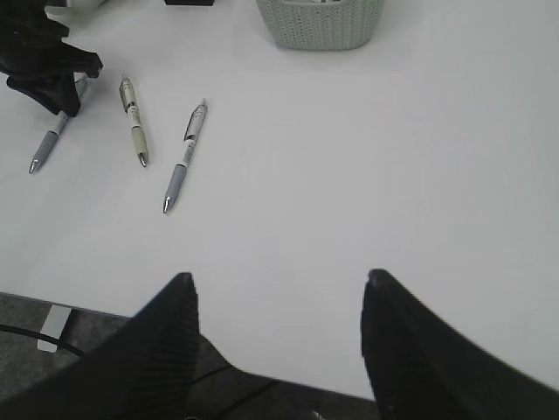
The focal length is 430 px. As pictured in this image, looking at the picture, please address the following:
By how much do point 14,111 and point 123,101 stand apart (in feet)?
0.502

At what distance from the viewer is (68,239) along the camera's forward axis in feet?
1.468

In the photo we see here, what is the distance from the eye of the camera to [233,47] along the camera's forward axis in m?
0.549

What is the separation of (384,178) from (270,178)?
0.116 m

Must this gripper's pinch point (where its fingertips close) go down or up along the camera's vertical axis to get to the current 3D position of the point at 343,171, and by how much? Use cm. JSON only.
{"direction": "up", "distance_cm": 4.8}

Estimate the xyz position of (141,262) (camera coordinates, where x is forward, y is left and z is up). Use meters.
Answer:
(0.422, 0.137, -0.067)

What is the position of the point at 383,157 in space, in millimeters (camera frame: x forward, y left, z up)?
(436, -104, 36)

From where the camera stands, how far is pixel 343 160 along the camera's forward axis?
1.452 feet

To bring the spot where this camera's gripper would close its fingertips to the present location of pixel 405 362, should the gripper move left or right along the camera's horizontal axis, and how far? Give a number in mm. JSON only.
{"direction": "right", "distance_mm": 26}

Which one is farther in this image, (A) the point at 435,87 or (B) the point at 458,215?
(A) the point at 435,87

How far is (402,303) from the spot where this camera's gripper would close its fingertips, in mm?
38

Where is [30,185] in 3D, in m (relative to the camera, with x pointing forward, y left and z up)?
(0.489, 0.284, 0.009)

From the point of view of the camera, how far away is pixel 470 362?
74 millimetres

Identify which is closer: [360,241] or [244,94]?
[360,241]

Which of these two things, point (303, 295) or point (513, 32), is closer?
point (303, 295)

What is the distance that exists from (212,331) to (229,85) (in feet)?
0.944

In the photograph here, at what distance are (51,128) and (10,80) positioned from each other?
71mm

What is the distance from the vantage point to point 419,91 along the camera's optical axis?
47.0cm

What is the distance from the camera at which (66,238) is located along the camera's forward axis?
44.8 cm

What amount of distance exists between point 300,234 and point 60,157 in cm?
30.2

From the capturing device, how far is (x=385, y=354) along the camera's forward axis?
99 mm

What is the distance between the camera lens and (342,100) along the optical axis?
48.1cm

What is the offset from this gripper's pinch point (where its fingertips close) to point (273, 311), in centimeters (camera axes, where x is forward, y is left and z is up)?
(25.8, 0.5, -7.8)

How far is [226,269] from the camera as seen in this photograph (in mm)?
404

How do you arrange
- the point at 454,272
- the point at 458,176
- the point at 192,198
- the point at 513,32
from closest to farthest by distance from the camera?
the point at 454,272, the point at 458,176, the point at 192,198, the point at 513,32

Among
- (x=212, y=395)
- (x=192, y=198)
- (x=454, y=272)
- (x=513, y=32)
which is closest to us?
(x=454, y=272)

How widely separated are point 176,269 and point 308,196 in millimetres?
147
